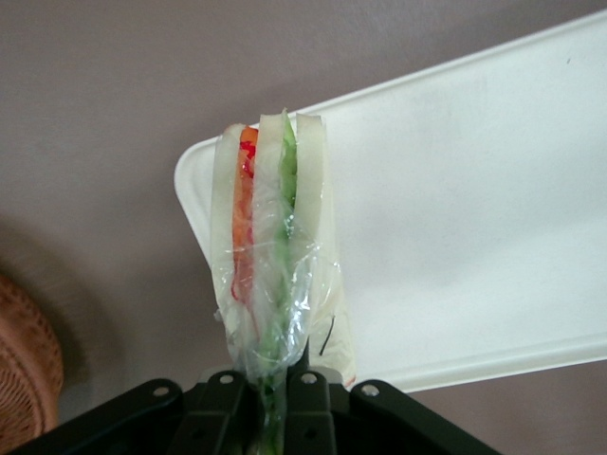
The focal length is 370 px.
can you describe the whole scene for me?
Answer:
a white tray with rounded corners lies on a plain greyish-brown surface, and a sandwich in clear wrap is held above one end of it by black gripper jaws. the sandwich has white bread with red and green layers of filling. part of a brown woven-looking object shows at the lower left.
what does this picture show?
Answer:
a black gripper is holding a plastic-wrapped sandwich over the end of a white tray.
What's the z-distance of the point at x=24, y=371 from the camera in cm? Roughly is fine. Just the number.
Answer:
30
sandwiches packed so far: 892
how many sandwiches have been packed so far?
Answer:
892 sandwiches have been packed so far.
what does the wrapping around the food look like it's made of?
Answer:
clear plastic film
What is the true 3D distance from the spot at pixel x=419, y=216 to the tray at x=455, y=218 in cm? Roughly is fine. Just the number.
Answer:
3
